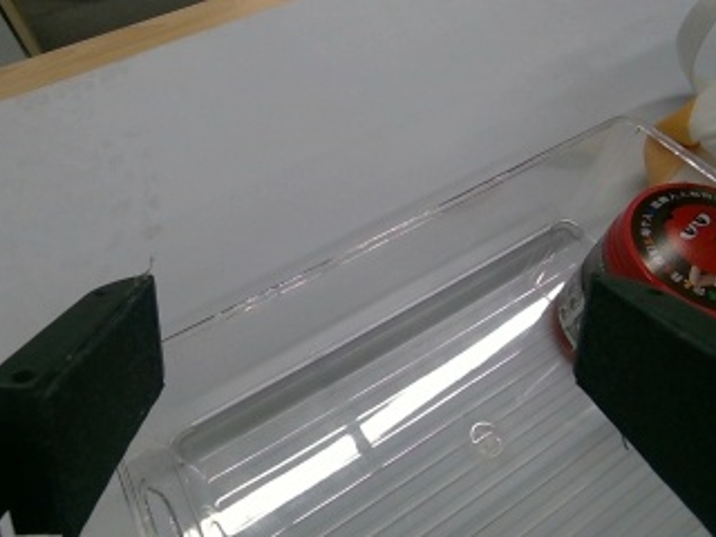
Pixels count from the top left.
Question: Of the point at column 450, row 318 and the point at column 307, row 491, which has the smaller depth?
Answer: the point at column 307, row 491

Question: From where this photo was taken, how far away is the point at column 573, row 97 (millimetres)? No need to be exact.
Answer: 363 mm

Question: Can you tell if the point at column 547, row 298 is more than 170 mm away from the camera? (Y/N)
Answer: Y

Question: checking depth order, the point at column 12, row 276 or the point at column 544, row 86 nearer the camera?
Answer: the point at column 12, row 276

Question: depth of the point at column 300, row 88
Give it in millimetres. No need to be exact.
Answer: 360 mm

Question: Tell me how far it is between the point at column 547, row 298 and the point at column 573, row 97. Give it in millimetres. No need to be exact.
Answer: 178 mm

